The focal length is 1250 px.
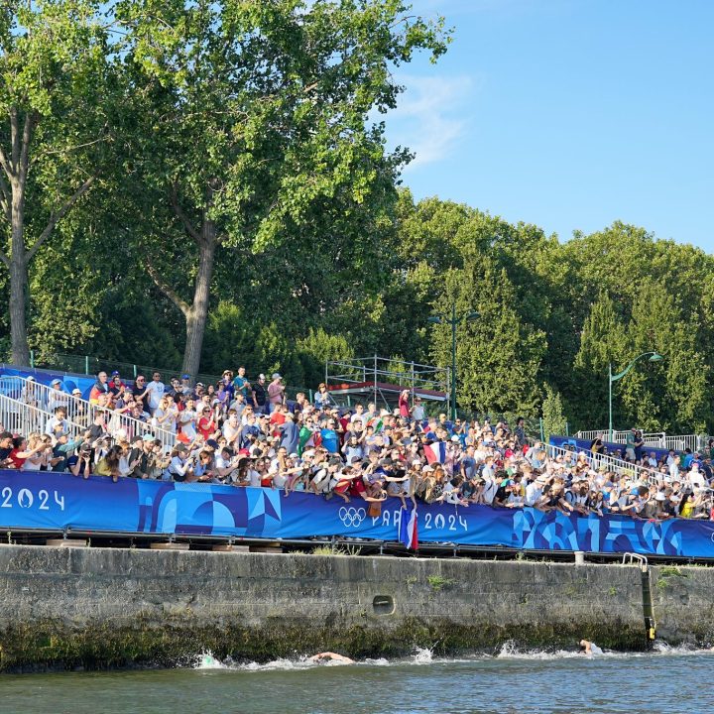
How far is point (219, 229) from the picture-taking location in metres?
40.5

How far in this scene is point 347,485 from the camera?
892 inches

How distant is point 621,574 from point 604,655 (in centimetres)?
210

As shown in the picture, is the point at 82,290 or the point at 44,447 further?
the point at 82,290

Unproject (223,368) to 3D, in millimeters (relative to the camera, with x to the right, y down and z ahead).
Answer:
(-6348, 543, 59406)

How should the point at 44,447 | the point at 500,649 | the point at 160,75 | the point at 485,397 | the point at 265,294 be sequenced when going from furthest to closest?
the point at 485,397 > the point at 265,294 > the point at 160,75 > the point at 500,649 > the point at 44,447

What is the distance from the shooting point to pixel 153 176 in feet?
124

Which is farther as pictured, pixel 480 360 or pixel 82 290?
pixel 480 360

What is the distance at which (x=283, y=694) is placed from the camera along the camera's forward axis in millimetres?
17281

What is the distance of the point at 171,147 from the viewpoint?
127ft

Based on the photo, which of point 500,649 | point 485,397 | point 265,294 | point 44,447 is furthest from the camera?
point 485,397

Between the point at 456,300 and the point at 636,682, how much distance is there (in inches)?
1920

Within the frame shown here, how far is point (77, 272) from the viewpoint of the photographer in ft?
144

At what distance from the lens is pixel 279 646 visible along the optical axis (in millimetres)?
20125

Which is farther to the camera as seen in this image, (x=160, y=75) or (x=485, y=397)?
(x=485, y=397)

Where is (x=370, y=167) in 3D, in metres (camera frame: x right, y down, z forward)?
(0.40, -5.70, 37.47)

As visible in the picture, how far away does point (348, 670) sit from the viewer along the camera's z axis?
20.0 m

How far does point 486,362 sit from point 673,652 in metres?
39.7

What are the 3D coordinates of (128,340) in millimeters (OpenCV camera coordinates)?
(-10290, -737, 56188)

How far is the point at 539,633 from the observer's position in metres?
24.2

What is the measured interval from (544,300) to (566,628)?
52.1 metres

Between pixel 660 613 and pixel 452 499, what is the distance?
591 centimetres

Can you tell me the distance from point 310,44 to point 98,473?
23.3m
